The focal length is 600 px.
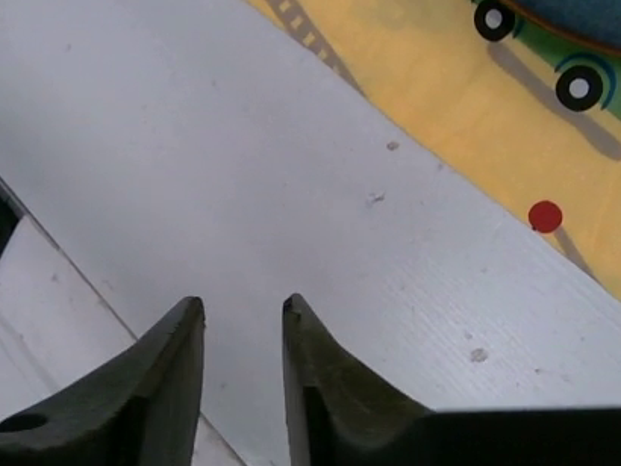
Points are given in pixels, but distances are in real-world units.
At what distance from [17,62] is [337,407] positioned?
1.294 ft

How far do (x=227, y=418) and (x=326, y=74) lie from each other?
21.3 centimetres

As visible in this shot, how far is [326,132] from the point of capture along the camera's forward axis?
0.304 m

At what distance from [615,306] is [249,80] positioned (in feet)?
0.669

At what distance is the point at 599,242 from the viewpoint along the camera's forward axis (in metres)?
0.260

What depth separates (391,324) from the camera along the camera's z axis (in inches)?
12.15

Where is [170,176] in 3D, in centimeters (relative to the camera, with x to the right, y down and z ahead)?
(-8.4, -3.4, 35.1)

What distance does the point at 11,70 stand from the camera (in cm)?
39.2

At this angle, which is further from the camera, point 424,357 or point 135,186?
point 135,186

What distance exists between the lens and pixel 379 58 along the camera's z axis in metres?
0.283

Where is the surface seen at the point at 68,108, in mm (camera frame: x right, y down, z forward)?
(-157, -81, 375)

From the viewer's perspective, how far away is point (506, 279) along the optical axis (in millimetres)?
280

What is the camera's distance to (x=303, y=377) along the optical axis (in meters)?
0.093

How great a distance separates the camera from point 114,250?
38.1cm

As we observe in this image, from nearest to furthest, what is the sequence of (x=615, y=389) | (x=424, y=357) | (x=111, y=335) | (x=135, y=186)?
1. (x=615, y=389)
2. (x=424, y=357)
3. (x=135, y=186)
4. (x=111, y=335)

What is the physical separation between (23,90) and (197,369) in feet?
1.082

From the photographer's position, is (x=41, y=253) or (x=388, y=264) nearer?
(x=388, y=264)

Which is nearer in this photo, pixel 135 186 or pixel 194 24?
pixel 194 24

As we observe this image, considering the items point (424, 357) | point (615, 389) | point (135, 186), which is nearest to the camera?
point (615, 389)

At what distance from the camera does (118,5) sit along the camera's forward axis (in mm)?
343

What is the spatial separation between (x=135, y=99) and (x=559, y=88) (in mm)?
230

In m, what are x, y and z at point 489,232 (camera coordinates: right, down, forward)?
(0.081, 0.000, 0.279)

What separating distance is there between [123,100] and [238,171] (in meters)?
0.091
